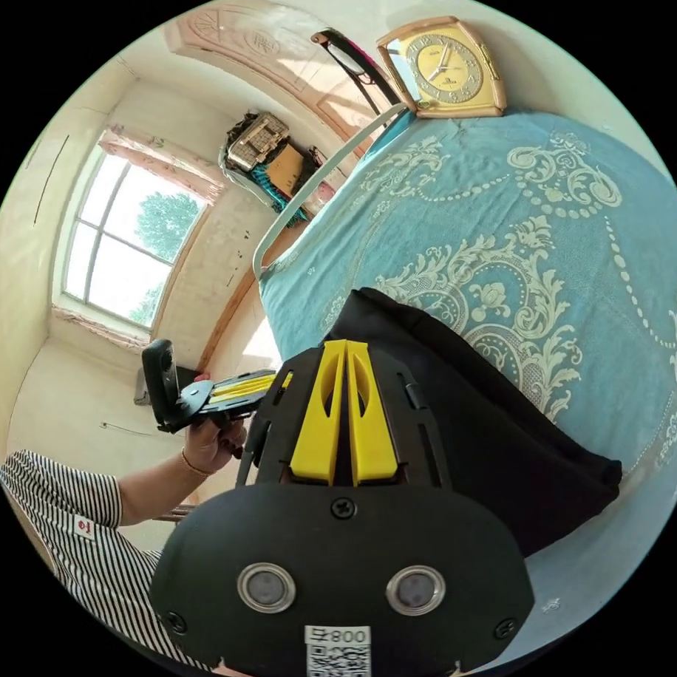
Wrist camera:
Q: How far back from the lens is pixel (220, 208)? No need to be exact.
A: about 2.4 meters
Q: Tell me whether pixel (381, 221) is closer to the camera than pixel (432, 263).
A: no
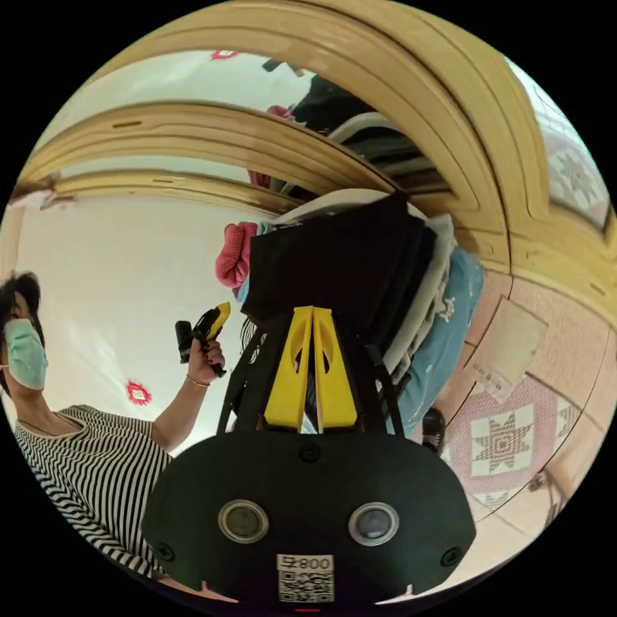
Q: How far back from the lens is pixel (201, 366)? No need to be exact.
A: about 0.4 meters
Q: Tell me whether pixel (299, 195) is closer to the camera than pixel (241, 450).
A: no
